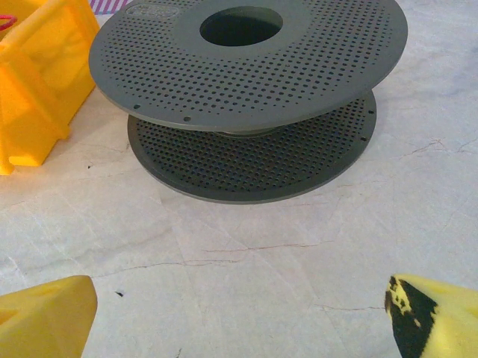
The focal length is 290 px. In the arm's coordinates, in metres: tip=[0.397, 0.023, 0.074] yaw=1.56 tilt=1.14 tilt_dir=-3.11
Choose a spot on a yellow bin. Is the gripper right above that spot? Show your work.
Yellow bin: pixel (45, 78)
Going straight down, the gripper lands at: (250, 333)
Gap right in the picture ≈ -0.144 m
Gap up in the picture ≈ 0.162 m
Picture right, in the arm's axes = (cos(yaw), sin(yaw)) = (cos(1.56), sin(1.56)) = (0.011, 1.000)
Picture up, in the arm's axes = (-sin(yaw), cos(yaw)) = (-1.000, 0.011)
Move = gap right · picture right + gap up · picture up = -0.144 · (0.011, 1.000) + 0.162 · (-1.000, 0.011) = (-0.164, -0.142) m
New position = tip + move = (0.397, 0.023) + (-0.164, -0.142) = (0.233, -0.119) m
Distance to move = √((-0.164)² + (-0.142)²) = 0.217 m
Lined up (within 0.02 m)? 0.217 ≥ 0.02, so no
